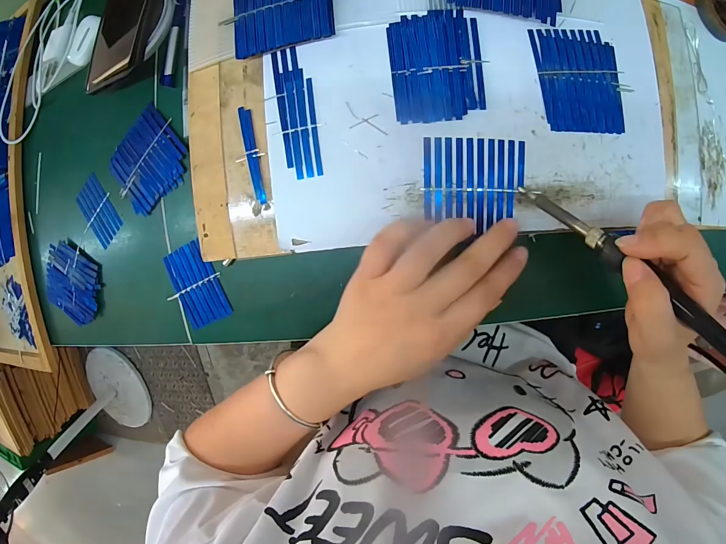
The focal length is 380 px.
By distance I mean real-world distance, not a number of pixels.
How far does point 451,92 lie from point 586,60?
0.106 meters

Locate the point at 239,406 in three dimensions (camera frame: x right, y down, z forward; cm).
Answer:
(-9.8, 10.2, 26.8)

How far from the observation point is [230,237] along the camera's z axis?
0.267 metres

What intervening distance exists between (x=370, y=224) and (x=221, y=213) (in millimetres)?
112

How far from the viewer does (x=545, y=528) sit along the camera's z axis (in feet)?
0.534

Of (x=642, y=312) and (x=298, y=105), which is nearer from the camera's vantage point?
(x=642, y=312)

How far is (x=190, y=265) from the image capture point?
303mm

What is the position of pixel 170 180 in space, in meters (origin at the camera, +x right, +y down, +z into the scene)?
(-0.166, -0.077, 0.285)

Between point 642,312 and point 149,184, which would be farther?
point 149,184

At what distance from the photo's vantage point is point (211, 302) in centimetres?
30.8

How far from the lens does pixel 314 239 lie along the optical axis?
0.259 metres

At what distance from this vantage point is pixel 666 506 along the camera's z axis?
0.150 m

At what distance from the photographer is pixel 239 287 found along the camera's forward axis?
0.303 m

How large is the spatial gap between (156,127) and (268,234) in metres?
0.151

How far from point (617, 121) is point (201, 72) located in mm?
309

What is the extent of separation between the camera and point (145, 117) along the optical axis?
27.4 centimetres

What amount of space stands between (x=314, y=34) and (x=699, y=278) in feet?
0.903

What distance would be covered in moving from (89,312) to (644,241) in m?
0.474

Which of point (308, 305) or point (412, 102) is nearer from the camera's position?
point (412, 102)

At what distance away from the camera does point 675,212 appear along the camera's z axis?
0.544 ft

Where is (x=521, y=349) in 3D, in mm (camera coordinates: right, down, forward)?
(167, 83, 371)

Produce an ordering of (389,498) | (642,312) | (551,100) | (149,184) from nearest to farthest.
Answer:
(642,312)
(389,498)
(551,100)
(149,184)

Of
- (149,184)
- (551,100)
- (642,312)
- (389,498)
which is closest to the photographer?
(642,312)
